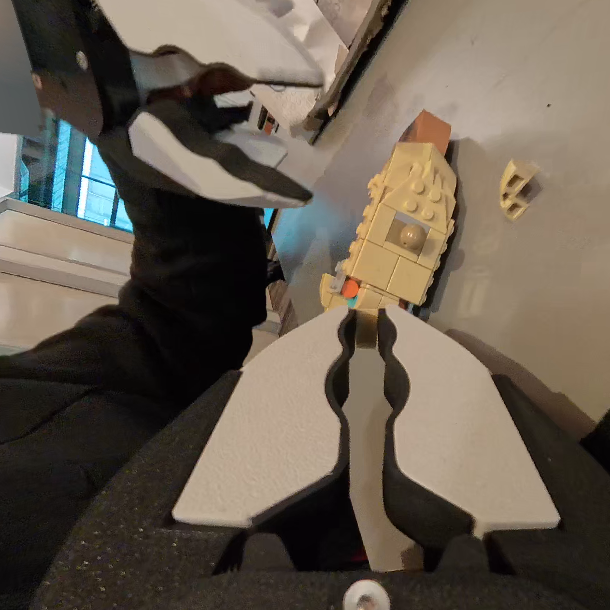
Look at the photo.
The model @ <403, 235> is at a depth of 15.7cm.
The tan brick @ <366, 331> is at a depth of 14.1cm.
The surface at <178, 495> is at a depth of 6.8cm.
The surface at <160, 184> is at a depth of 21.8cm.
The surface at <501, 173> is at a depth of 15.4cm.
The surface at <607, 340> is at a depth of 9.5cm.
